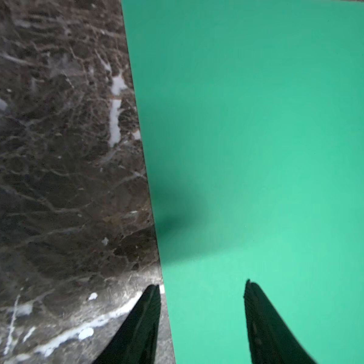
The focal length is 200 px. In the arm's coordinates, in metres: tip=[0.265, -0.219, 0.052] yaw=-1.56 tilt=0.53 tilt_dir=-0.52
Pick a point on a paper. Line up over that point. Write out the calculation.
Paper: at (276, 158)
Spot straight below the gripper: (183, 258)
Offset right in the image ≈ 0.070 m
Offset up in the image ≈ 0.062 m
Image right, in the arm's axes = (cos(yaw), sin(yaw)) = (cos(-1.56), sin(-1.56)) = (0.011, -1.000)
Image up, in the arm's axes = (-sin(yaw), cos(yaw)) = (1.000, 0.011)
Move = offset right * image right + offset up * image up = 0.070 * (0.011, -1.000) + 0.062 * (1.000, 0.011) = (0.063, -0.069) m
Goal = tip + move = (0.265, -0.219) + (0.063, -0.069) = (0.328, -0.288) m
Distance to move = sqrt(0.063^2 + (-0.069)^2) = 0.093 m
Lined up before the move (within 0.02 m)? 0.093 >= 0.02, so no
